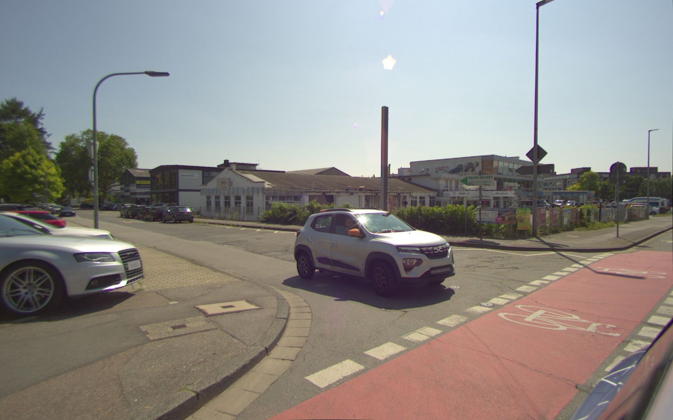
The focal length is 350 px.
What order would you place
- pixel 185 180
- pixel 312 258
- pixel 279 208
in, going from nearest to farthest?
pixel 312 258 < pixel 279 208 < pixel 185 180

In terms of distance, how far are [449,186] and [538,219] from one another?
48.7 m

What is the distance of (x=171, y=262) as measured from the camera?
9108mm

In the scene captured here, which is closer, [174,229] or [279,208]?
[174,229]

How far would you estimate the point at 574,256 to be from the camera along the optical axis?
9667 millimetres

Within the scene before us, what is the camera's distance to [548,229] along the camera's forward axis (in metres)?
15.6

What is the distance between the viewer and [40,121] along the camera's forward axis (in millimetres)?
71288

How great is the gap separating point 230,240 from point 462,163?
66.9 m

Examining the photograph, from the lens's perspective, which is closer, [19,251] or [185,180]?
[19,251]

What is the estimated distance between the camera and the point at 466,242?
40.1 feet

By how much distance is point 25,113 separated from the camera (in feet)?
232

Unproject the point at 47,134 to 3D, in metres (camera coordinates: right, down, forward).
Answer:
(-58.95, -14.36, 72.05)

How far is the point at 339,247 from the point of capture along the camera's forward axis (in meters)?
6.81

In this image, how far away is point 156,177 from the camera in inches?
2580

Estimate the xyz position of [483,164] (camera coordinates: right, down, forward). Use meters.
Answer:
(30.03, -7.98, 69.10)

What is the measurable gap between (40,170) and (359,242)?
56.5 m

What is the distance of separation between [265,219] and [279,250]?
1460 cm

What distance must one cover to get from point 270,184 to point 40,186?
33502mm

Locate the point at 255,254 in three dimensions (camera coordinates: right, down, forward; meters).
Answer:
(-2.41, 1.48, 10.99)

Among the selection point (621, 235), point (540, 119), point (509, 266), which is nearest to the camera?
point (509, 266)

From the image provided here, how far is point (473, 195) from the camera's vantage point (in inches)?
2240

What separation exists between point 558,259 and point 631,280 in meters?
2.37

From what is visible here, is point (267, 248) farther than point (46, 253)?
Yes
